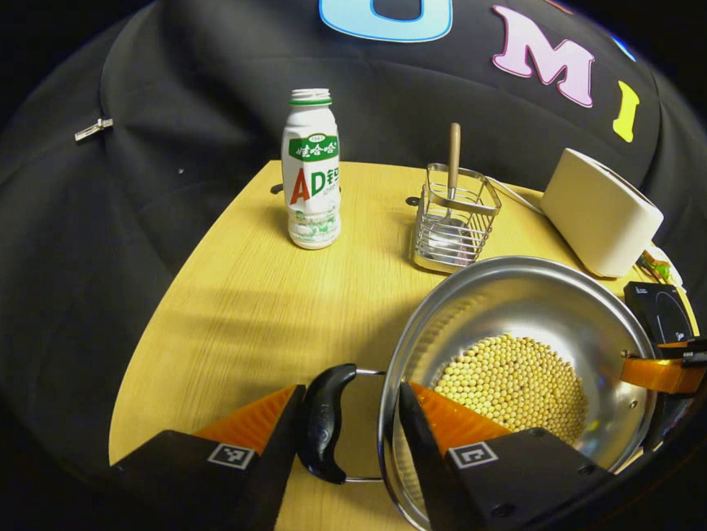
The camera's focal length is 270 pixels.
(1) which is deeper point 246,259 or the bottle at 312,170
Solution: That's point 246,259.
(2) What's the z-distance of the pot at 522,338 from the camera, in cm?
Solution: Roughly 19.5 centimeters.
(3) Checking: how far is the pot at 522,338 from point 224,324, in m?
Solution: It's about 0.265 meters.
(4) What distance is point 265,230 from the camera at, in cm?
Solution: Point 265,230 sits about 30.8 centimeters away.
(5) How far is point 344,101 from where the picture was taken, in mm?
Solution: About 458 millimeters.
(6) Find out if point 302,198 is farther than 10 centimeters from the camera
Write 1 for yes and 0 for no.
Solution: 1
